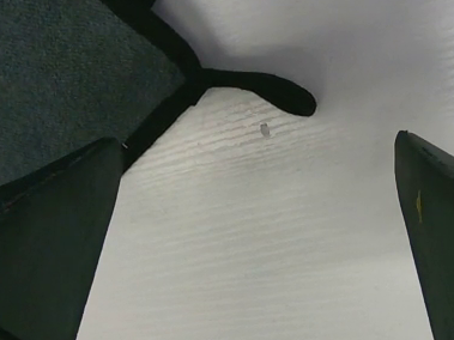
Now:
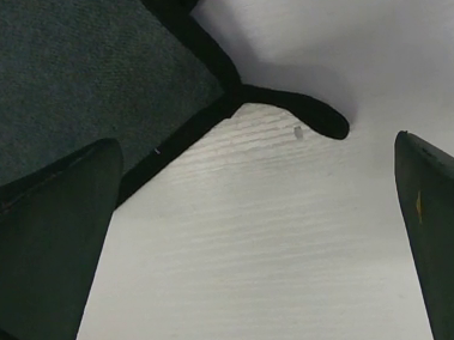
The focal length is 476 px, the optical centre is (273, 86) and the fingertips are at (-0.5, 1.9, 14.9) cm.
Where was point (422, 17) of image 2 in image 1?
[380, 7]
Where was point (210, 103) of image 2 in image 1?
[173, 91]
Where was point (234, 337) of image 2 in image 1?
[213, 339]
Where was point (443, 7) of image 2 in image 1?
out of view
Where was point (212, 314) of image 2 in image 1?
[190, 317]
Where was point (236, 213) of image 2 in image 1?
[208, 214]
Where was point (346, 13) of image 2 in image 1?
[306, 7]
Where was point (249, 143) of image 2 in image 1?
[216, 143]
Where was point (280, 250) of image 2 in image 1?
[255, 249]
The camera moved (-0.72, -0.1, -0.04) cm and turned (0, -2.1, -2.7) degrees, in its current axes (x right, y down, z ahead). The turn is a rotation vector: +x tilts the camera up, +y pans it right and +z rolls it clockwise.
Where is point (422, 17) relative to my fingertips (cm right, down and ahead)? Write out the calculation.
Match in image 1: (380, 7)
Lens distortion: small
With the camera's turn undone = (380, 7) rotated by (0, 2.1, 2.7) degrees = (402, 12)
Shift in x = 402 - 422 = -20 px
Pixels from centre = 402 - 273 = 129 px
Depth = (focal length × move right - pixels from centre × move ahead) / shift = (476 × (-0.72) - 129 × (-0.04)) / (-20) = (-342.72 - (-5.16)) / (-20) = -337.56 / (-20) = 16.9 cm
Right of the camera = (x - centre x) × depth / focal length = (422 - 273) × 16.9 / 476 = 5.3 cm
Down from the camera = (y - centre y) × depth / focal length = (17 - 86) × 16.9 / 476 = -2.4 cm
Offset = (right, down, depth) - fingertips = (5.3, -2.4, 16.9) - (-0.5, 1.9, 14.9) = (5.8, -4.3, 2.0) cm
Between the fingers? no
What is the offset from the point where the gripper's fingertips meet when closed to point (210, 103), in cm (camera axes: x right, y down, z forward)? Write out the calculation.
Match in image 1: (173, 91)
Lens distortion: small
With the camera's turn undone = (173, 91) rotated by (0, 2.1, 2.7) degrees = (191, 87)
Shift in x = 191 - 210 = -19 px
Pixels from centre = 191 - 273 = -82 px
Depth = (focal length × move right - pixels from centre × move ahead) / shift = (476 × (-0.72) - (-82) × (-0.04)) / (-19) = (-342.72 - 3.28) / (-19) = -346 / (-19) = 18.2 cm
Right of the camera = (x - centre x) × depth / focal length = (210 - 273) × 18.2 / 476 = -2.4 cm
Down from the camera = (y - centre y) × depth / focal length = (103 - 86) × 18.2 / 476 = 0.6 cm
Offset = (right, down, depth) - fingertips = (-2.4, 0.6, 18.2) - (-0.5, 1.9, 14.9) = (-1.9, -1.3, 3.3) cm
Between the fingers? no
